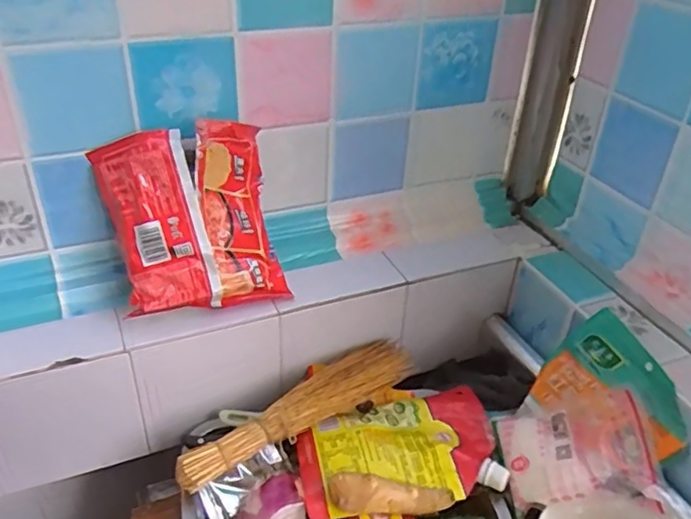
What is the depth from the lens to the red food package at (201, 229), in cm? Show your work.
Edge pixels: (171, 128), (206, 307)
Physical size parallel to the image plane ≈ 17.6 cm
Apparent size = √((206 - 171)² + (307 - 128)²) = 182 px
Focal length ≈ 630 px
Distance from the camera = focal length · physical size / apparent size = 630 · 17.6 / 182 = 60.9 cm
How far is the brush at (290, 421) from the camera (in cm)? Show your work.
Edge pixels: (176, 478), (405, 350)
Physical size parallel to the image plane ≈ 26.8 cm
Apparent size = √((405 - 176)² + (478 - 350)²) = 262 px
Distance from the camera = focal length · physical size / apparent size = 630 · 26.8 / 262 = 64.4 cm
